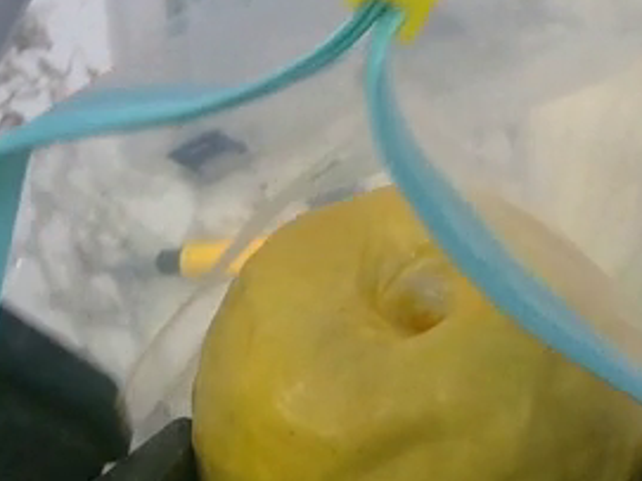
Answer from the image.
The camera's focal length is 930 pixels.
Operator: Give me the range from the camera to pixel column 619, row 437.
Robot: 0.114 metres
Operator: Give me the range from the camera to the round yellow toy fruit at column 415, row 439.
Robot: 0.107 metres
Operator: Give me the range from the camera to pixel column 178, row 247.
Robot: 0.477 metres
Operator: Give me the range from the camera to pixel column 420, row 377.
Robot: 0.109 metres
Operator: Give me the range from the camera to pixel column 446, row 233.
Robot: 0.112 metres
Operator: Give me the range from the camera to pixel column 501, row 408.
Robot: 0.108 metres
